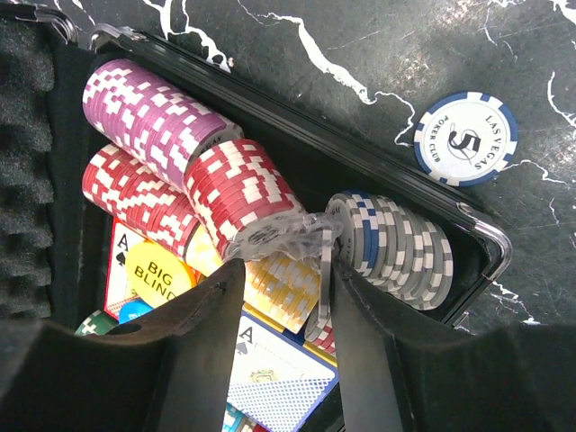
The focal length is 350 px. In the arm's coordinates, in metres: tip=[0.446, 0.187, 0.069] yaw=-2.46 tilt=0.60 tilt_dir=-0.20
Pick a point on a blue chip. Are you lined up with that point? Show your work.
Blue chip: pixel (465, 138)
Spot straight below the gripper: (287, 263)
Offset right in the image ≈ 0.062 m
Offset up in the image ≈ 0.049 m
Image right, in the arm's axes = (cos(yaw), sin(yaw)) = (cos(-2.46), sin(-2.46)) = (-0.777, -0.630)
Image up, in the arm's axes = (-sin(yaw), cos(yaw)) = (0.630, -0.777)
Move = offset right × image right + offset up × image up = 0.062 × (-0.777, -0.630) + 0.049 × (0.630, -0.777) = (-0.017, -0.077) m
Target = tip + move = (0.446, 0.187) + (-0.017, -0.077) = (0.429, 0.110) m
Distance to move = √((-0.017)² + (-0.077)²) = 0.079 m
Lined up (within 0.02 m)? 0.079 ≥ 0.02, so no
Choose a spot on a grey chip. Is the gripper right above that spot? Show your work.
Grey chip: pixel (326, 274)
Spot straight below the gripper: (287, 263)
Offset right in the image ≈ 0.019 m
Offset up in the image ≈ 0.003 m
Image right, in the arm's axes = (cos(yaw), sin(yaw)) = (cos(-2.46), sin(-2.46)) = (-0.777, -0.630)
Image up, in the arm's axes = (-sin(yaw), cos(yaw)) = (0.630, -0.777)
Move = offset right × image right + offset up × image up = 0.019 × (-0.777, -0.630) + 0.003 × (0.630, -0.777) = (-0.013, -0.014) m
Target = tip + move = (0.446, 0.187) + (-0.013, -0.014) = (0.433, 0.173) m
Distance to move = √((-0.013)² + (-0.014)²) = 0.019 m
Lined up (within 0.02 m)? 0.019 < 0.02, so yes
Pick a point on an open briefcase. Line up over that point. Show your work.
Open briefcase: pixel (378, 175)
Spot straight below the gripper: (287, 263)
Offset right in the image ≈ 0.032 m
Offset up in the image ≈ 0.038 m
Image right, in the arm's axes = (cos(yaw), sin(yaw)) = (cos(-2.46), sin(-2.46)) = (-0.777, -0.630)
Image up, in the arm's axes = (-sin(yaw), cos(yaw)) = (0.630, -0.777)
Move = offset right × image right + offset up × image up = 0.032 × (-0.777, -0.630) + 0.038 × (0.630, -0.777) = (-0.001, -0.050) m
Target = tip + move = (0.446, 0.187) + (-0.001, -0.050) = (0.445, 0.137) m
Distance to move = √((-0.001)² + (-0.050)²) = 0.050 m
Lined up before moving (within 0.02 m)? 0.050 ≥ 0.02, so no
